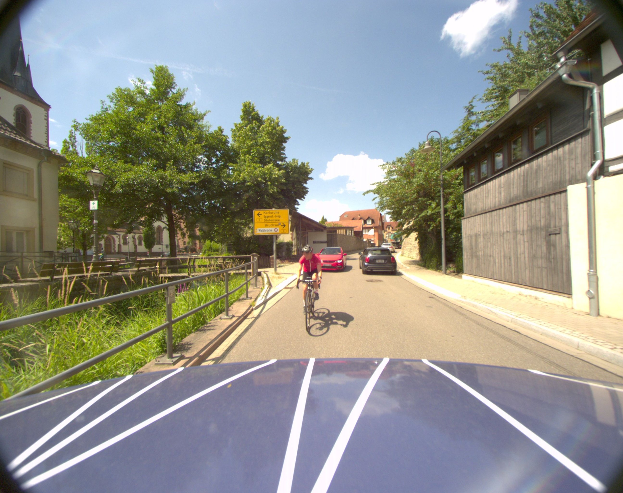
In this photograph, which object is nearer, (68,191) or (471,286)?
(471,286)

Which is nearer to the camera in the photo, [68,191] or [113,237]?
[68,191]

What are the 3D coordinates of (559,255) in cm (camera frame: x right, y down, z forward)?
(535, 14, 474)

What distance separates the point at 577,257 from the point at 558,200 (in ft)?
4.29

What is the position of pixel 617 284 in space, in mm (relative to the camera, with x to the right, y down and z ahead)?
(5304, 624, 3806)

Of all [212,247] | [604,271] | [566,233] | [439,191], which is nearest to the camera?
[604,271]

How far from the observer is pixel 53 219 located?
11766mm

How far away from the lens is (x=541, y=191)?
530cm

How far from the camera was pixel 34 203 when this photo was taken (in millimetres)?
10946

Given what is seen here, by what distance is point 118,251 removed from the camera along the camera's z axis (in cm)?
5255

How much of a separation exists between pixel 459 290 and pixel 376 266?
3.37m

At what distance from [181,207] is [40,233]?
25.9 feet

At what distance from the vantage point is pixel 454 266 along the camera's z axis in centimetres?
1200

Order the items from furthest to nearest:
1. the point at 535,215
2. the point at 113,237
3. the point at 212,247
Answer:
the point at 113,237
the point at 212,247
the point at 535,215

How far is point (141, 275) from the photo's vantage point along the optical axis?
8.48 meters

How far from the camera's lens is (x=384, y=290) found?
27.2 ft

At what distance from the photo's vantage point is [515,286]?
6.08m

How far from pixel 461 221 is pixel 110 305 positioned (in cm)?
1447

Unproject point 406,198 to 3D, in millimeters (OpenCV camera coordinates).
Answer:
(4924, -2629, 11491)

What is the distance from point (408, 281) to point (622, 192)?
7.04 metres

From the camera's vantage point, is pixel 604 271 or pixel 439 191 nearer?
pixel 604 271

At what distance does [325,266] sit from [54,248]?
1468 cm

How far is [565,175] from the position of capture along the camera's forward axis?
4.75 metres
